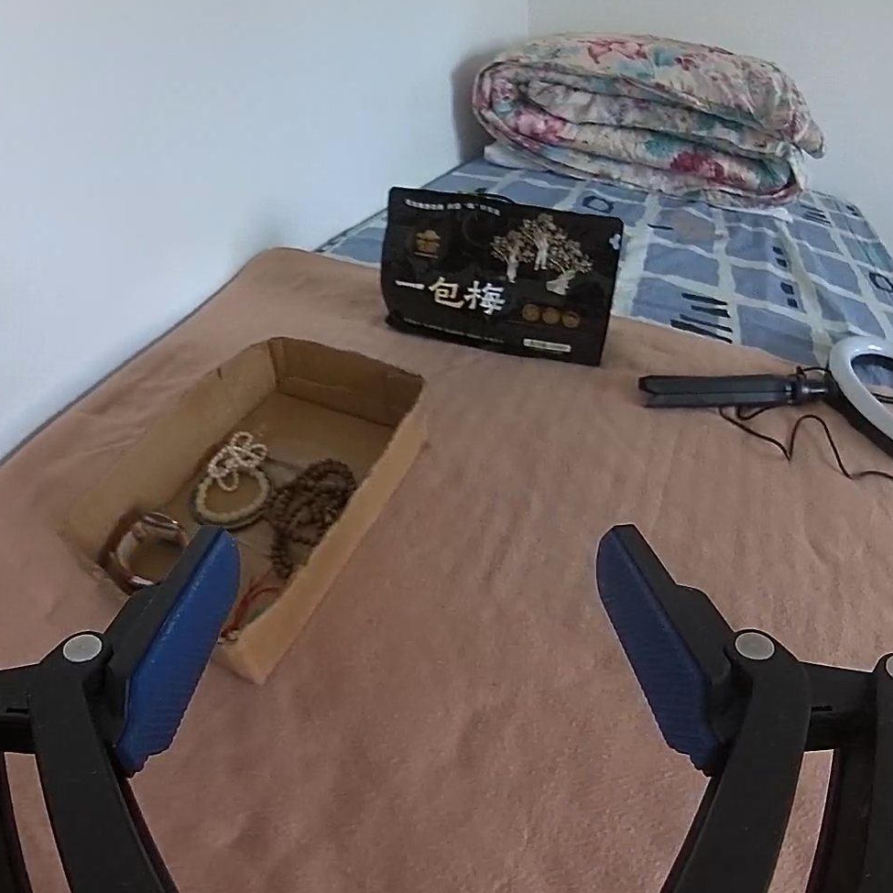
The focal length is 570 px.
How far away does the pink-strap watch sit from the point where this was shot? Reply in plain English.
The depth is 35.7 centimeters.

How far away does the black snack bag sit from the point where this was shot? Reply in plain English.
The depth is 53.4 centimeters.

How far away does the open cardboard box sit from the point where this was shot? Reply in plain English.
The depth is 38.0 centimeters.

Let me know the length of the black snack bag. Reply in plain English.
My estimate is 23.2 centimeters.

Give your best guess for how wide the black snack bag is. Reply in plain English.
I'd put it at 14.6 centimeters.

